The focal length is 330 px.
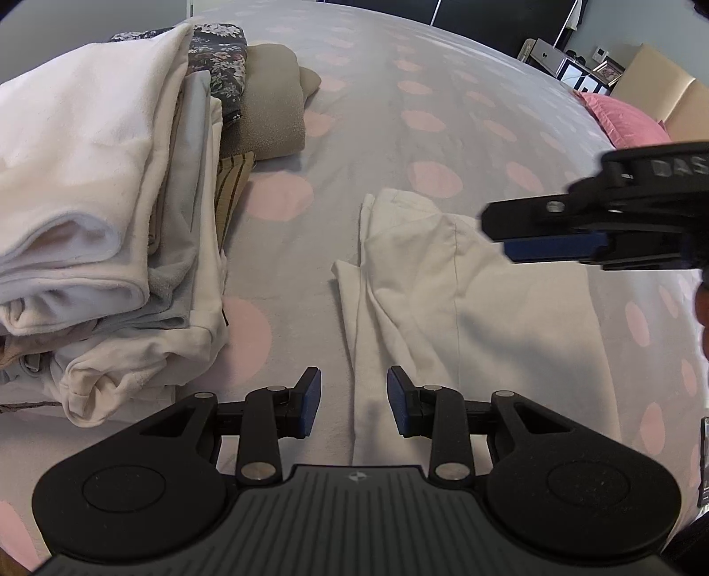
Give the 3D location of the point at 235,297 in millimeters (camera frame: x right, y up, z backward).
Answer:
(-91, -1, -239)

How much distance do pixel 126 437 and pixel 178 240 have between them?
0.380 feet

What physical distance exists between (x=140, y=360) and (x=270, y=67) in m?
0.367

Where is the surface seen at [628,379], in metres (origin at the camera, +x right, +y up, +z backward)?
(0.325, -0.101, -0.285)

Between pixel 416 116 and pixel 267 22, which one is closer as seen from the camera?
pixel 416 116

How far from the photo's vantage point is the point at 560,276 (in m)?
0.318

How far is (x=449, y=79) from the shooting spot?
2.037 ft

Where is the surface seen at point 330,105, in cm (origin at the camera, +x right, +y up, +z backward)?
(-3.7, 27.6, -42.1)

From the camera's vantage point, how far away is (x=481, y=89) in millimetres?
644

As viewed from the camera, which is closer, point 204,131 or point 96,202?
point 96,202

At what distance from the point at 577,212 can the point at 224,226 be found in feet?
0.748

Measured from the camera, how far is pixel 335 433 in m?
0.206

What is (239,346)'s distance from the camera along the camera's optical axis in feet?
0.728

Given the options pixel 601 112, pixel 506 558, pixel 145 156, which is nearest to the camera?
pixel 506 558

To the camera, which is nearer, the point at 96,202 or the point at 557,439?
the point at 557,439

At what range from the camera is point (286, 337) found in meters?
0.233

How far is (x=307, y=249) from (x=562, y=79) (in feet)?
6.137

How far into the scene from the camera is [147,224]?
0.384 feet

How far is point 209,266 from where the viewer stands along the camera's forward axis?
16.3 centimetres

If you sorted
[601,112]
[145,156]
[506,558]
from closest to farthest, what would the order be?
[506,558] → [145,156] → [601,112]

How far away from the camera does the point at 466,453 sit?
0.214 ft

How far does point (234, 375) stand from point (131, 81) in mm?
204

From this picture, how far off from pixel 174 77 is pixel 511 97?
2.724 feet
